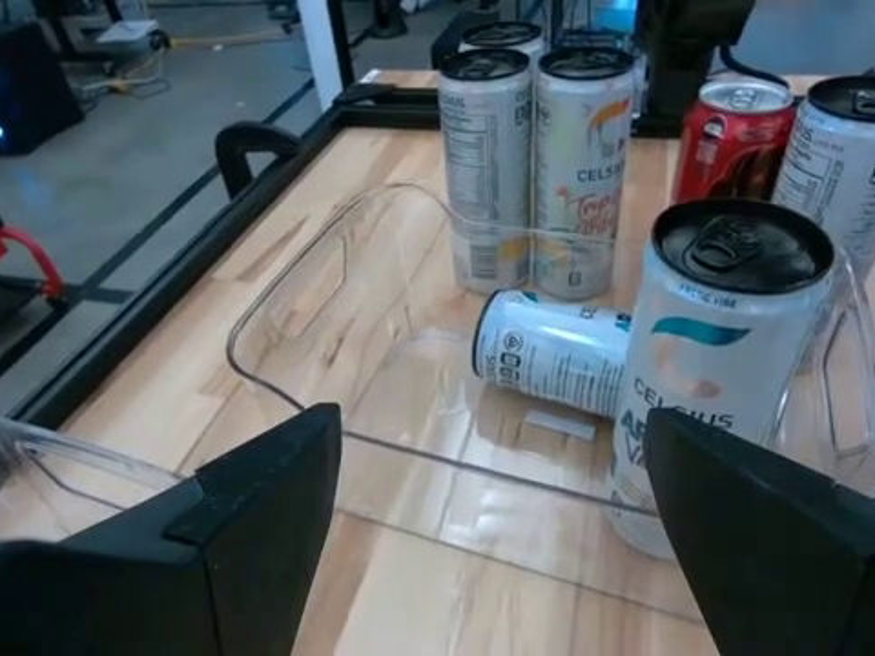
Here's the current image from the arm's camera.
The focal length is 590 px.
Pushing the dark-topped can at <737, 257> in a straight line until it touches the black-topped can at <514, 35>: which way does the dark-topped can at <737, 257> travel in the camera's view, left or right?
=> left
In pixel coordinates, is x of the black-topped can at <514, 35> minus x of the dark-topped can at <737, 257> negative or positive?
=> negative
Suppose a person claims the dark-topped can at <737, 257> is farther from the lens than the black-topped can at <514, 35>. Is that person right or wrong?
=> wrong
